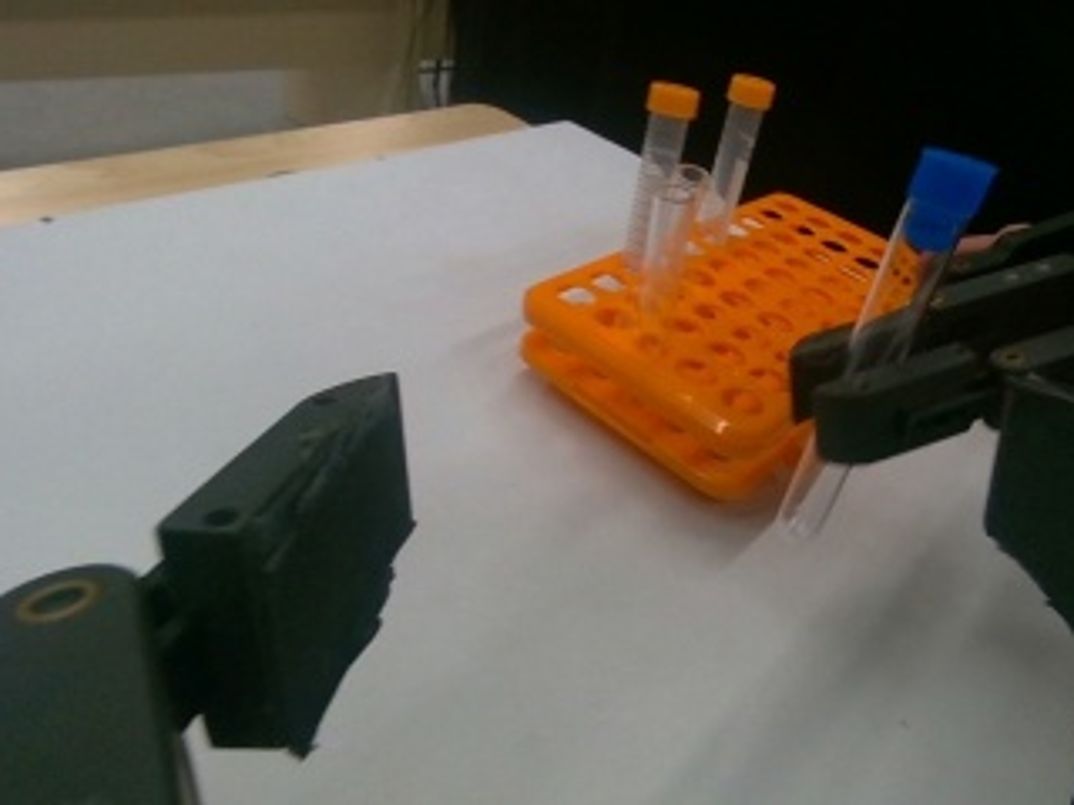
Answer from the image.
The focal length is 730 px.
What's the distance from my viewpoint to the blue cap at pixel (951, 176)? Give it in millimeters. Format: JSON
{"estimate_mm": 157}
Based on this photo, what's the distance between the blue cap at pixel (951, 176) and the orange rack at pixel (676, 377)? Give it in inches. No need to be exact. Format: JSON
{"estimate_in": 6}
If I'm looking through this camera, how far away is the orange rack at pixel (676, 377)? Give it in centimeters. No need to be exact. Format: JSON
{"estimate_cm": 29}
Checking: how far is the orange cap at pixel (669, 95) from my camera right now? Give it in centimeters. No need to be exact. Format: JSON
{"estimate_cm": 31}
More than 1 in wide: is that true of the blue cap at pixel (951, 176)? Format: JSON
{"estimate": false}
